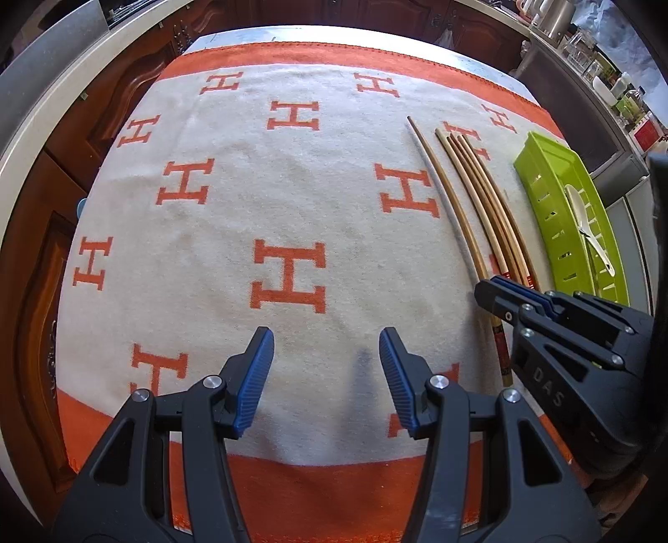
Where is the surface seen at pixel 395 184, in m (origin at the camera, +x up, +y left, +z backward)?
(0.059, -0.052, -0.185)

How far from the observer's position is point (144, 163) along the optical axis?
17.8cm

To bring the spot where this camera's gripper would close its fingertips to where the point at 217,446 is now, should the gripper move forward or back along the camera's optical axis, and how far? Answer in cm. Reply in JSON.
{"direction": "back", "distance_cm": 7.9}

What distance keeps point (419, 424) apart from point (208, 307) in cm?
13.2

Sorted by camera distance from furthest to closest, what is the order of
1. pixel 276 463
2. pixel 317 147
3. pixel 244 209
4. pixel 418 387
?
pixel 317 147, pixel 244 209, pixel 276 463, pixel 418 387

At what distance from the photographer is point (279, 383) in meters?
0.135

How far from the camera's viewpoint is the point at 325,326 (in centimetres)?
14.9

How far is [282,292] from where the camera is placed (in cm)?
15.3

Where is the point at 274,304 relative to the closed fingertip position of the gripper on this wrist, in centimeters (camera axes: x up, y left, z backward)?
(1.0, 3.1, -2.0)

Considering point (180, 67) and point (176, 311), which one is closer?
point (176, 311)

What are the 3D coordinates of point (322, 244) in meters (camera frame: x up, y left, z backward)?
(0.011, 0.003, -0.165)

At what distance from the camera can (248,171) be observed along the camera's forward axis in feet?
0.589

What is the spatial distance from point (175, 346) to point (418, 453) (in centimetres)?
17.0

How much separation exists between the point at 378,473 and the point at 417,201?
7.55 inches

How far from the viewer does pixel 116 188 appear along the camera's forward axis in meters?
0.169

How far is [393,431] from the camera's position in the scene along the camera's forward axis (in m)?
0.129

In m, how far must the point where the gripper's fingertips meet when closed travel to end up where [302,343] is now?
0.023

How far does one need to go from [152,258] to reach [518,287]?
248 millimetres

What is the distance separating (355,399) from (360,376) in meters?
0.015

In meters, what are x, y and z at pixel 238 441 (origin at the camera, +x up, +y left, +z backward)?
(-0.107, 0.053, -0.120)

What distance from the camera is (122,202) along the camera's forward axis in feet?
0.540

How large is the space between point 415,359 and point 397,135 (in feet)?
0.623

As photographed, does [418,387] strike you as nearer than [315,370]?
Yes

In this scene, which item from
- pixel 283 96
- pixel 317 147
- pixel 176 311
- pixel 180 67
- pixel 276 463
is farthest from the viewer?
pixel 180 67

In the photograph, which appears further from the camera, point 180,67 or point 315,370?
point 180,67

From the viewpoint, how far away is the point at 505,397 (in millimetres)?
63

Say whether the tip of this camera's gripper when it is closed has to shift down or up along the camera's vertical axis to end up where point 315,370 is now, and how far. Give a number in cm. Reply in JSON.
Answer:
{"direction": "down", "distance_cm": 2.7}
